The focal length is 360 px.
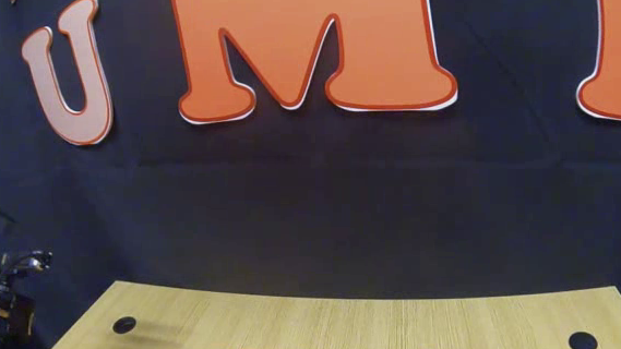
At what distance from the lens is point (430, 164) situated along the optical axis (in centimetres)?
42.3

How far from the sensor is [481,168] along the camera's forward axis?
406 mm

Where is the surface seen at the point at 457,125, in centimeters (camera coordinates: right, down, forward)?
(17.4, -7.0, 38.8)

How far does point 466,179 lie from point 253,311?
0.453m

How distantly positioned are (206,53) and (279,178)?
221 mm

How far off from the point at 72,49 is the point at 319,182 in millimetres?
498

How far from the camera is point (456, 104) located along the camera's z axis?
0.376m

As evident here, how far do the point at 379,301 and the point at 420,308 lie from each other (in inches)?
3.05

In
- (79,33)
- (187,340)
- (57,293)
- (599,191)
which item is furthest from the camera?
(57,293)

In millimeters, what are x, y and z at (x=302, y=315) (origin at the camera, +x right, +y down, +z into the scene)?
(-14, 281, 569)

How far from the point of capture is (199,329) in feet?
1.807

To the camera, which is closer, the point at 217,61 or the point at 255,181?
the point at 217,61

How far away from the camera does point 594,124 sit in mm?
327

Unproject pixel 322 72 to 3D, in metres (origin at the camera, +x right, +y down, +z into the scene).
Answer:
(0.014, -0.138, 0.399)

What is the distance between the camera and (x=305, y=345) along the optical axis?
0.497 metres

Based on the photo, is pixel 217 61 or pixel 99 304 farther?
pixel 99 304

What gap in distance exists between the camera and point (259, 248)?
0.572 m

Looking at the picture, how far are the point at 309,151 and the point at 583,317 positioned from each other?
0.562 meters

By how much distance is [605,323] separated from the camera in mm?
383

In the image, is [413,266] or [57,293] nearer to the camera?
[413,266]

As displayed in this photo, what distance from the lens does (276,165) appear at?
483 mm

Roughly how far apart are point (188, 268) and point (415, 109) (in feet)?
1.772

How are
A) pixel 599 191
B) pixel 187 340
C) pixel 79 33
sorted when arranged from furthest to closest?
pixel 187 340 > pixel 79 33 > pixel 599 191
